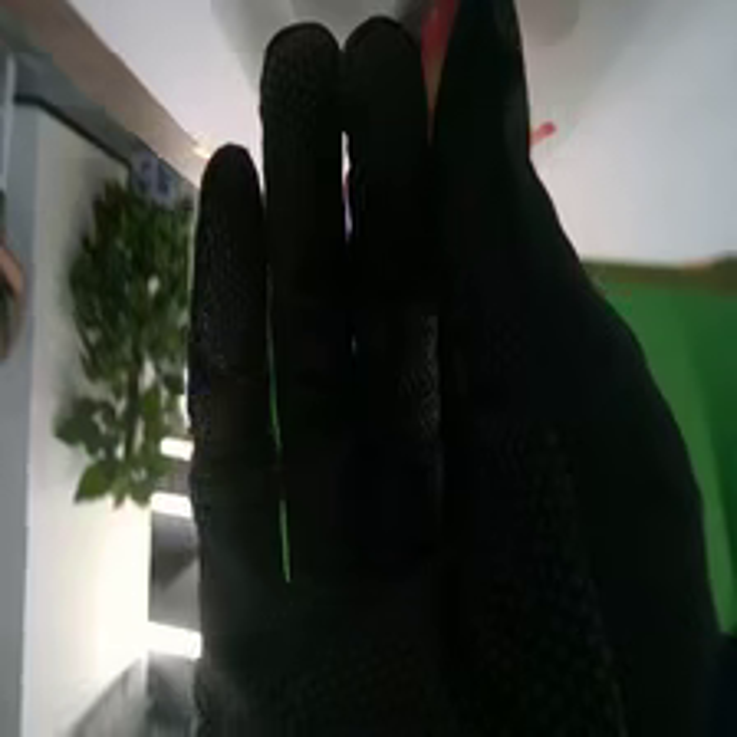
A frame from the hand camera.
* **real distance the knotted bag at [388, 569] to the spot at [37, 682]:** not visible
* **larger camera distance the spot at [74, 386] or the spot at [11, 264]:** the spot at [74, 386]
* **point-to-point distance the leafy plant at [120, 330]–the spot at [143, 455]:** 0.51 meters
